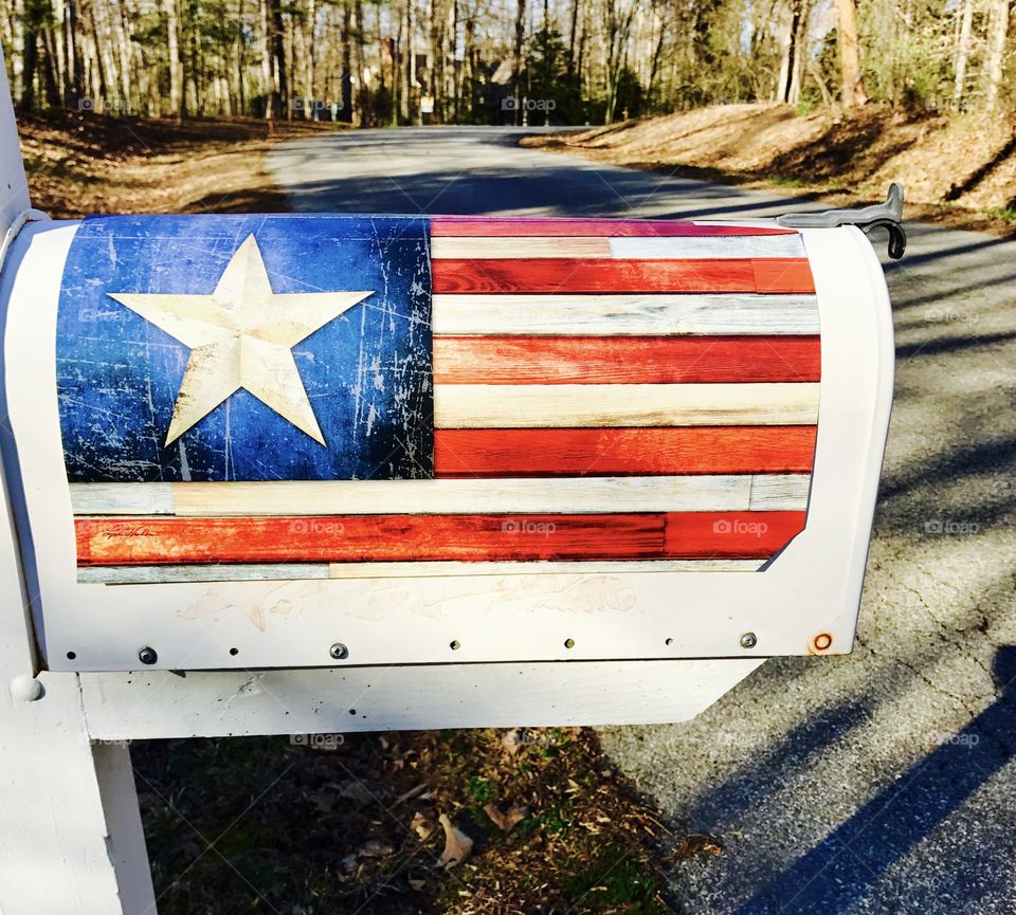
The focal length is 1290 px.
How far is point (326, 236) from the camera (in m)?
0.715
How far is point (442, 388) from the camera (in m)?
0.689
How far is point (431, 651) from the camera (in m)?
0.720
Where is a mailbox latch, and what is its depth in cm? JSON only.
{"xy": [860, 219], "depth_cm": 76.6}
